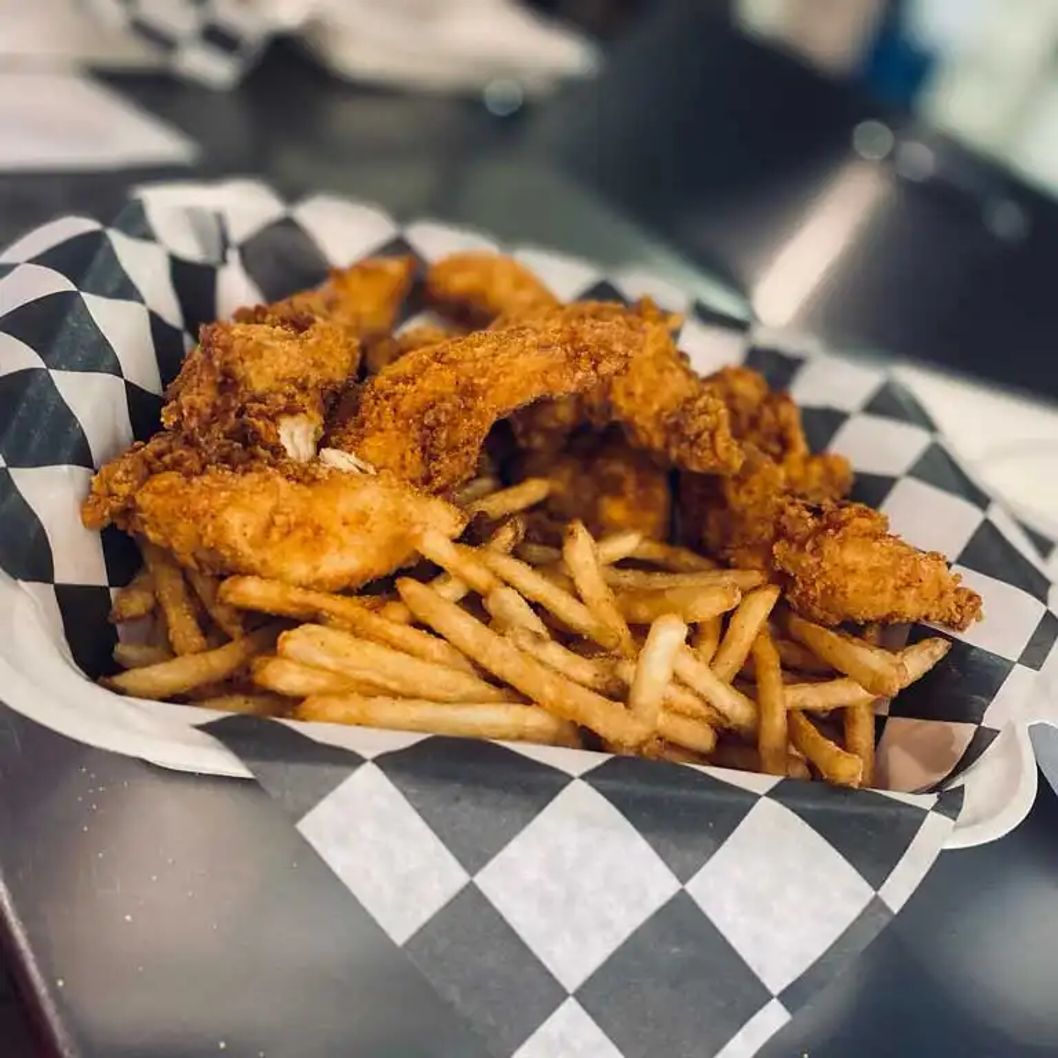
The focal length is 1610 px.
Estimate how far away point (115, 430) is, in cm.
41.4
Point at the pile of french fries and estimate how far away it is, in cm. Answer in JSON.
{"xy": [531, 650], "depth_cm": 37.4}
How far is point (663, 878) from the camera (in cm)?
34.4
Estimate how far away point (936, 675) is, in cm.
42.0
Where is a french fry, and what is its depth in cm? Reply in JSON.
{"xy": [444, 719], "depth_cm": 35.9}
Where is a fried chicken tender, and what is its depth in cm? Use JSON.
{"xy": [289, 522], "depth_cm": 37.8}
